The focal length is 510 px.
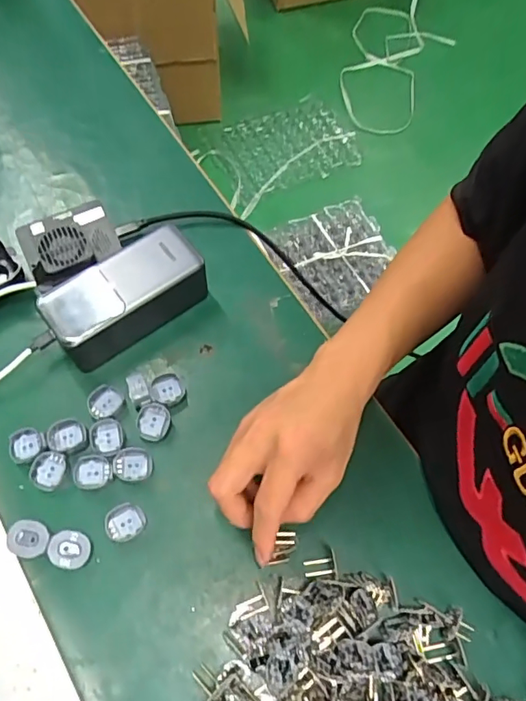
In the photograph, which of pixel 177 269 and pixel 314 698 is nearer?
pixel 314 698

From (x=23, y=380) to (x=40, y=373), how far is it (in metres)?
0.014

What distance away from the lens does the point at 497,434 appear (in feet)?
1.065

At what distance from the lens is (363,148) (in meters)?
1.546

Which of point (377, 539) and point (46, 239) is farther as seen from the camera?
point (46, 239)

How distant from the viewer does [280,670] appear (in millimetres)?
322

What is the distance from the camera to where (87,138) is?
1.708 ft

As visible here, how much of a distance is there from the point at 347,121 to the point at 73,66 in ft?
3.808

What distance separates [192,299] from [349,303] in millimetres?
800

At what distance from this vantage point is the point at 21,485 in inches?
15.02

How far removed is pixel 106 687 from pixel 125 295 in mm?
279

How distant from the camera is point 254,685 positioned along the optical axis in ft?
1.086

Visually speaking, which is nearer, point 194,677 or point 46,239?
point 194,677

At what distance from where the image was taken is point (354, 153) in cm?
151.3

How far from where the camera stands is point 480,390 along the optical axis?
1.111 ft

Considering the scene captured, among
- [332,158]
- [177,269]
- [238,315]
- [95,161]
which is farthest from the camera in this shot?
[332,158]

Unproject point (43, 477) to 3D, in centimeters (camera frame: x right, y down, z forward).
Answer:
(-16.6, 9.6, 38.3)

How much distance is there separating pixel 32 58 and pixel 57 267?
31.1cm

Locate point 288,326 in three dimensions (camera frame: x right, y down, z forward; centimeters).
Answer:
(2.2, -2.1, 45.3)

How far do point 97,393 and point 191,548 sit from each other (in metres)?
0.143

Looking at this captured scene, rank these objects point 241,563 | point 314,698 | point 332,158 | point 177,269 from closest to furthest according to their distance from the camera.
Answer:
point 314,698 < point 241,563 < point 177,269 < point 332,158

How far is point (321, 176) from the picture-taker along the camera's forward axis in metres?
1.481

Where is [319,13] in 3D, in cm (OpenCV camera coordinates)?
(18.7, -111.2, 178.2)
